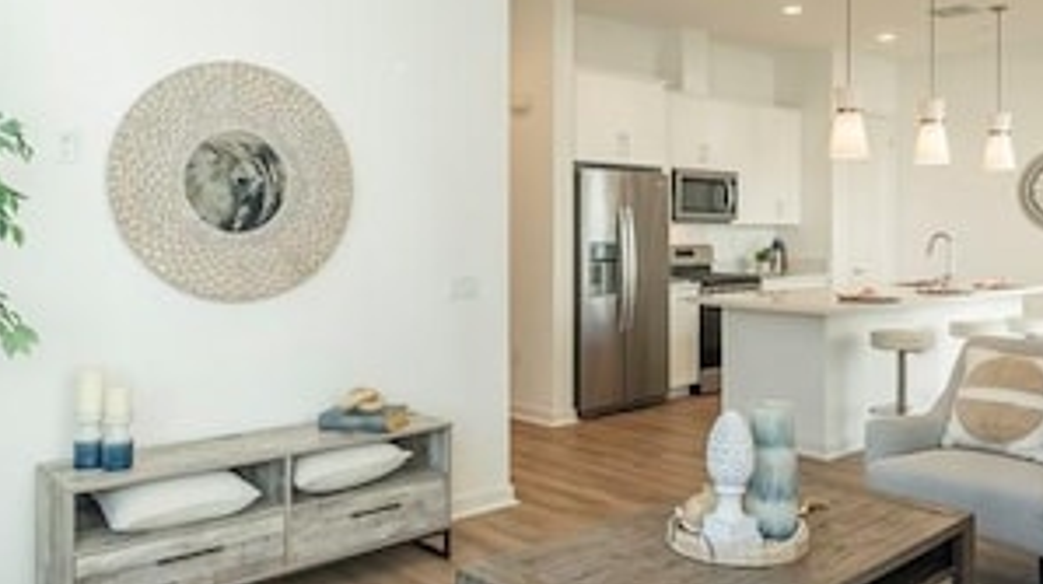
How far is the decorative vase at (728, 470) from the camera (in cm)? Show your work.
Edge pixels: (724, 410), (733, 546)
Physical span ≈ 34.1 cm
Apparent span = √((733 − 724)² + (546 − 410)²) = 136 px
Focal length ≈ 970 px
Distance = focal length × physical span ÷ apparent span = 970 × 34.1 ÷ 136 = 243.2 cm
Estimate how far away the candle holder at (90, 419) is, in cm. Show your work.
Edge pixels: (90, 368), (84, 471)
Physical span ≈ 32.2 cm
Apparent span = √((90 − 84)² + (471 − 368)²) = 103 px
Distance = focal length × physical span ÷ apparent span = 970 × 32.2 ÷ 103 = 303.2 cm
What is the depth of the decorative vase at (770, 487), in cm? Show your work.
Edge pixels: (774, 445), (774, 539)
Physical span ≈ 23.7 cm
Apparent span = 539 − 445 = 94 px
Distance = focal length × physical span ÷ apparent span = 970 × 23.7 ÷ 94 = 244.6 cm
